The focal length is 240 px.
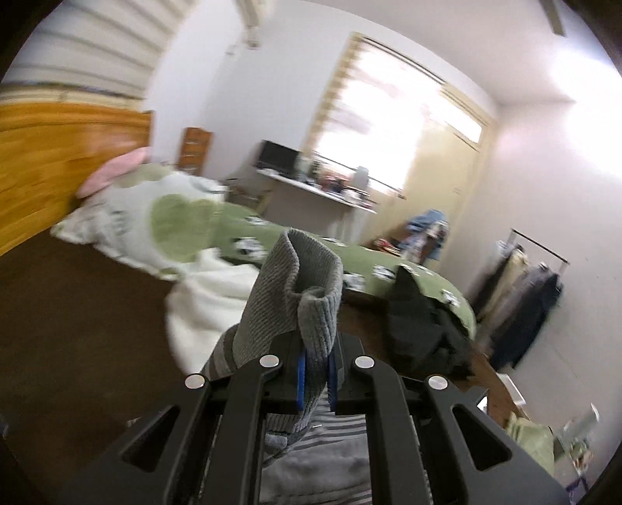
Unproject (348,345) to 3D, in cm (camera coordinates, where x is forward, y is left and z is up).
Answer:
(9.0, -1.4, -3.5)

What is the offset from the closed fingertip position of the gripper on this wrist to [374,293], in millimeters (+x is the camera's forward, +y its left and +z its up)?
(764, -237, -105)

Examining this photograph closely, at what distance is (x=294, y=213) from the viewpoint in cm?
218.6

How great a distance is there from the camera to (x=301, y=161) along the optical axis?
2042mm

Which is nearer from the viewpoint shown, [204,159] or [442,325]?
[442,325]

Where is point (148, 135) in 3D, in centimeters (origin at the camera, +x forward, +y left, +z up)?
(98.3, 92.7, 69.1)

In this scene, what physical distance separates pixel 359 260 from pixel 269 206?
4.538 ft

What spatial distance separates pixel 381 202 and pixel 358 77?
129.9 cm

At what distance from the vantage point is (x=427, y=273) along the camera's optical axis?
3.889ft

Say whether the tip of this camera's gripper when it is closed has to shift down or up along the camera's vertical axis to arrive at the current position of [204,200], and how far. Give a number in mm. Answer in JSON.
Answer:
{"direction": "up", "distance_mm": 225}

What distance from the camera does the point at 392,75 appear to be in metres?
1.771

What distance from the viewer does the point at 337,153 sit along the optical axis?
6.843ft

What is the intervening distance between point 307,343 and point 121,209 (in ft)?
2.703

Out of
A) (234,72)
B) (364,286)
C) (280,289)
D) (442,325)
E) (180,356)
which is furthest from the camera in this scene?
(234,72)

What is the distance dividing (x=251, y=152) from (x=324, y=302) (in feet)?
7.421

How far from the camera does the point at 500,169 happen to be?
186.5cm

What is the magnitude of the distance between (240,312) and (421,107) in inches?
99.14

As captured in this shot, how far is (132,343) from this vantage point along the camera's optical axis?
1.236ft

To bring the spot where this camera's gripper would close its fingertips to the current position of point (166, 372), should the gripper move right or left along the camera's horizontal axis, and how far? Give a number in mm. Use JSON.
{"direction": "left", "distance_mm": 287}

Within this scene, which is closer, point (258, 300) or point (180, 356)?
point (258, 300)

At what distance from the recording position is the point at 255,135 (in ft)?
6.461

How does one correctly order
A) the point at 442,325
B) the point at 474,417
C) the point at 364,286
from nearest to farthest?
1. the point at 474,417
2. the point at 442,325
3. the point at 364,286

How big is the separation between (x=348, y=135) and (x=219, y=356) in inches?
89.59

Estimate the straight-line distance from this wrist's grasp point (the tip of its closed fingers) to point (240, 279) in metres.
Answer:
0.469

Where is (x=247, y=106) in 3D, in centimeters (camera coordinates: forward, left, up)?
(184.4, 60.3, 140.3)

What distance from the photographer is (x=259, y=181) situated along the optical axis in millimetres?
2061

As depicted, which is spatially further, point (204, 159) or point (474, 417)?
point (204, 159)
